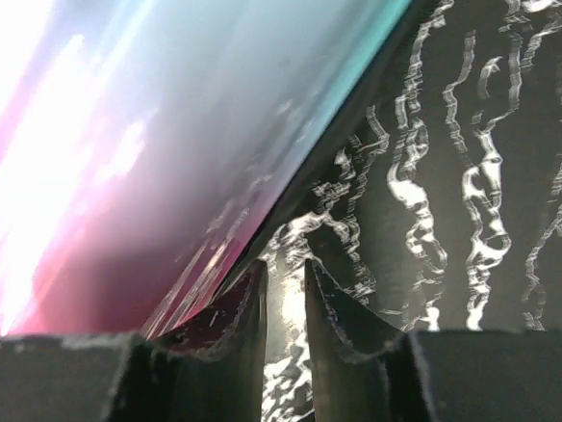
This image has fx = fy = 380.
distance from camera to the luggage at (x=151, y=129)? 264 millimeters
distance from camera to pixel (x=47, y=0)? 242 millimeters
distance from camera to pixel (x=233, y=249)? 285 millimeters
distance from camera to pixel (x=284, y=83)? 262 millimeters
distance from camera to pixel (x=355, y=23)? 256 millimeters
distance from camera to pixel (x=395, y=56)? 262 millimeters
